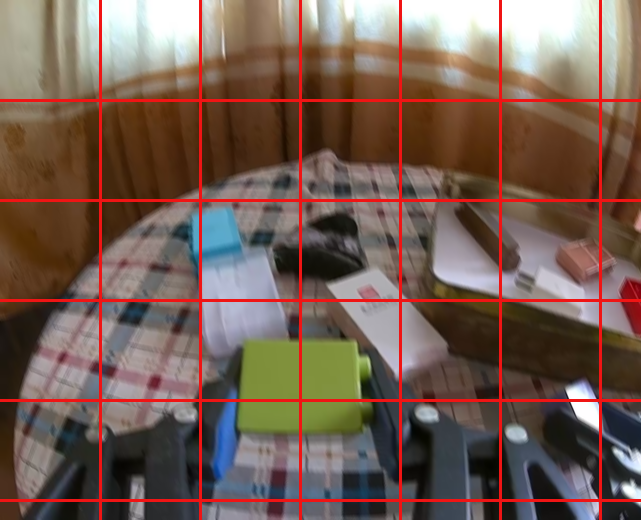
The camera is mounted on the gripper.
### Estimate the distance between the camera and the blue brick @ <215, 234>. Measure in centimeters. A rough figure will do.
roughly 24 cm

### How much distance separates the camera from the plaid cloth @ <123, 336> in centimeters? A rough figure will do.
roughly 18 cm

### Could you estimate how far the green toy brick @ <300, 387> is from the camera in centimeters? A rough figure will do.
roughly 9 cm

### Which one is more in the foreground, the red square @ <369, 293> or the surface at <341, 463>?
the surface at <341, 463>

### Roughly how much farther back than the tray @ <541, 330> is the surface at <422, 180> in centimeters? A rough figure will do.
roughly 24 cm

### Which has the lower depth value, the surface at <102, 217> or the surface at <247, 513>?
the surface at <247, 513>

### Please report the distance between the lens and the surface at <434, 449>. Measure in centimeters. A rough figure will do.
roughly 6 cm

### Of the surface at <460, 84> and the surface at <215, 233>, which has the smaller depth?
the surface at <215, 233>

